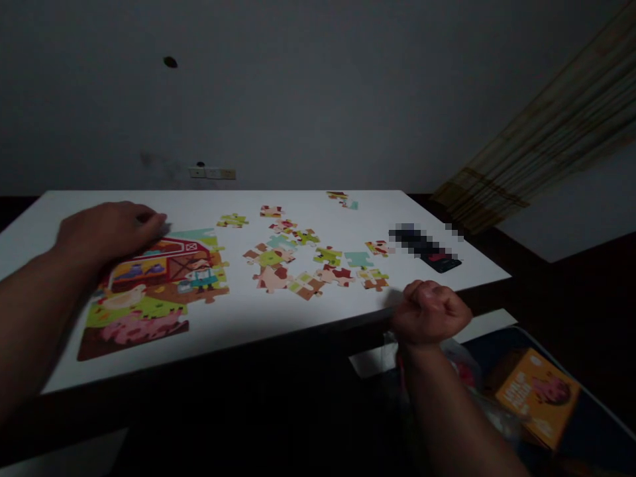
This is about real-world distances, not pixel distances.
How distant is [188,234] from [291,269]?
8.42 inches

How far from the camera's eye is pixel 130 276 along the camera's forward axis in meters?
0.302

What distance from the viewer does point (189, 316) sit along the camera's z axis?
275 mm

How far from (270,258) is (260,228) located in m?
0.106

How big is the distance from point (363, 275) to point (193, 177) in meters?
1.306

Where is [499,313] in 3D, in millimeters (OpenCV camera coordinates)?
(622, 339, 712)

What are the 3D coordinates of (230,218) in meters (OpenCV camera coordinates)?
(-0.189, -0.058, 0.437)

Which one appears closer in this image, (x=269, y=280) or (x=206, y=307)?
(x=206, y=307)

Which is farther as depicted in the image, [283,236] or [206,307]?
[283,236]

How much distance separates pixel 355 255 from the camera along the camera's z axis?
0.416 metres

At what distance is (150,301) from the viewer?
28.0 centimetres

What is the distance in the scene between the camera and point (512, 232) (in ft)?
5.434

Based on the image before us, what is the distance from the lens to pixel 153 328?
0.255 m

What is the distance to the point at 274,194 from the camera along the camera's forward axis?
55.1 centimetres

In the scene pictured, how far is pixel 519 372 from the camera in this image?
0.532m

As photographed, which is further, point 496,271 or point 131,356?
point 496,271

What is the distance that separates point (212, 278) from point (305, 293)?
0.489 ft

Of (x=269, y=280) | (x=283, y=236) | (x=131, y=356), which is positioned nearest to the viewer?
(x=131, y=356)

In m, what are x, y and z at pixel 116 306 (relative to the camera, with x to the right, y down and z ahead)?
(-0.263, 0.117, 0.267)

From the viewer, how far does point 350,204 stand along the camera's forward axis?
57.2cm

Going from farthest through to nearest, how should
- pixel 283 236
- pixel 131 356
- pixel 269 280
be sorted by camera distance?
pixel 283 236
pixel 269 280
pixel 131 356

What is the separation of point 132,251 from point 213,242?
113mm

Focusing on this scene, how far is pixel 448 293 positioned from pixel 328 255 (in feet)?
0.691
